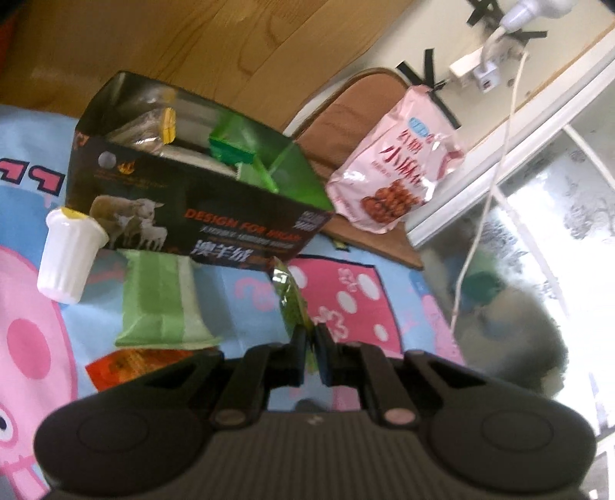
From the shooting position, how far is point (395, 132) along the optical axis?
342 millimetres

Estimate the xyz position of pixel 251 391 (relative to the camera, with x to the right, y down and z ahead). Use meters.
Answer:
(-0.017, 0.034, 0.071)

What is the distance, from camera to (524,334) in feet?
1.636

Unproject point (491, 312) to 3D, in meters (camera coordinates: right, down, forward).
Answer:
(0.403, 0.108, 0.561)

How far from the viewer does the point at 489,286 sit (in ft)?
1.867

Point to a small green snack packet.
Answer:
(290, 296)

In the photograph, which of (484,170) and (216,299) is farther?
(484,170)

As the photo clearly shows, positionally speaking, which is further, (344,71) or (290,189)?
(344,71)

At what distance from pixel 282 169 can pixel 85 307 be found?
0.229 meters

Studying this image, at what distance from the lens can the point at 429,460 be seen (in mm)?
45

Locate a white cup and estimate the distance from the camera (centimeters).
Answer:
[69, 257], 11.2 centimeters

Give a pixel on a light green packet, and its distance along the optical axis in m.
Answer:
(161,303), 0.146 m

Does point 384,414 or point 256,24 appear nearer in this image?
point 384,414

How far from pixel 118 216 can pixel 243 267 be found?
11.6cm

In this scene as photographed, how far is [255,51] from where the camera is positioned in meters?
0.254

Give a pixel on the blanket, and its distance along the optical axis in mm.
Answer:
(365,292), 358 mm

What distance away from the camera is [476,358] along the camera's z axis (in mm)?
574

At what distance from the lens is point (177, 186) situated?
0.494ft

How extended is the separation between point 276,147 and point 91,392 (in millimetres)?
277

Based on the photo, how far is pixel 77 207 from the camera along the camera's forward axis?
12.5cm

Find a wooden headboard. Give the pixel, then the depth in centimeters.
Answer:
(173, 46), 21.1 centimeters

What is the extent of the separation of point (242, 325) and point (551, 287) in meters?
0.615

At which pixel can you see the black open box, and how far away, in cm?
[191,215], 17.2 cm
